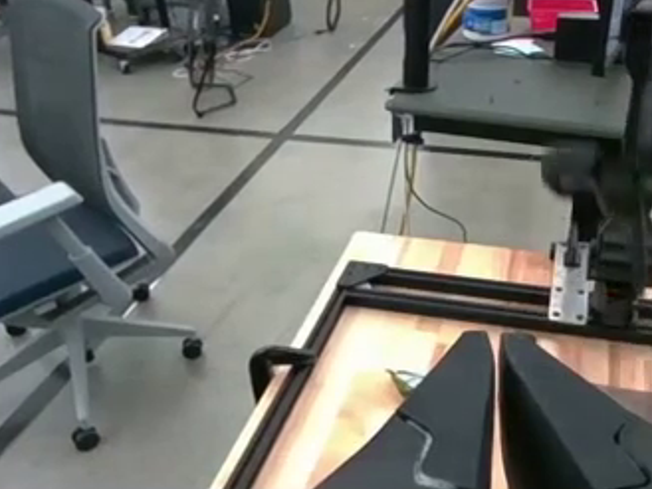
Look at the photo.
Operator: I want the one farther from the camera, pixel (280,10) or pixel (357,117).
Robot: Probably pixel (280,10).
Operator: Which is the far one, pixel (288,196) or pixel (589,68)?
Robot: Probably pixel (288,196).
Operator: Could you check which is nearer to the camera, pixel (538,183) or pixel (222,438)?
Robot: Pixel (222,438) is nearer.
